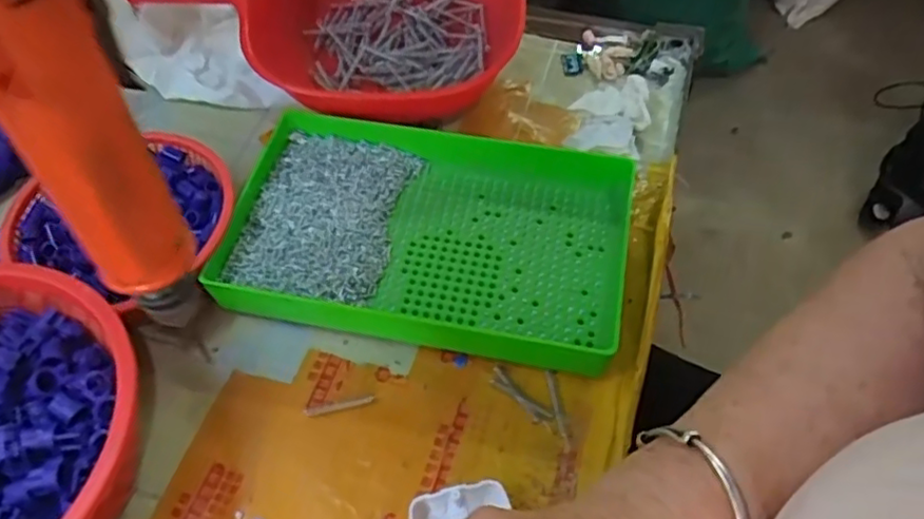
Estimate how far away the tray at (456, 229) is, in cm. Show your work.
Edge pixels: (234, 210), (626, 276)
True size: about 25.4 cm
Size in the image = sqrt((626 - 234)^2 + (276 - 210)^2) = 398 px
Focal length: about 680 px
Depth = focal length * true size / size in the image = 680 * 25.4 / 398 = 43.4 cm
